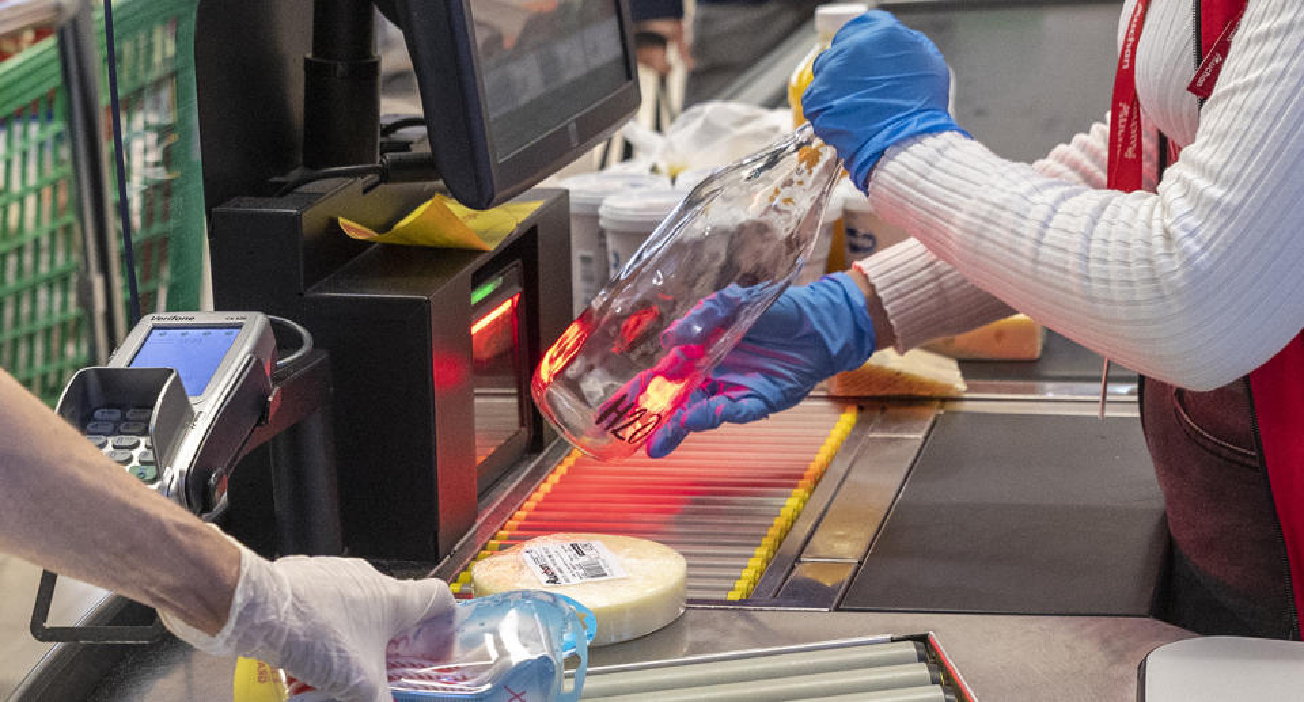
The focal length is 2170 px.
Need depth of the cashier's blue latex glove near column 770, row 355 from the camera. Answer in cm. Number only.
Answer: 164
Please estimate the real-world length of the grocery item on belt near column 596, row 577, taking its longest visible dimension. Answer in cm. Number only.
Answer: 14
Compare the card payment terminal with the clear plastic bottle near column 686, row 298: which one is closer to the camera?
Answer: card payment terminal
Before I do anything, I need to know how wide the clear plastic bottle near column 686, row 298 is. Answer in cm. Number only.
Answer: 10
the cashier's blue latex glove near column 770, row 355, width
Answer in cm. Number only.
Answer: 10
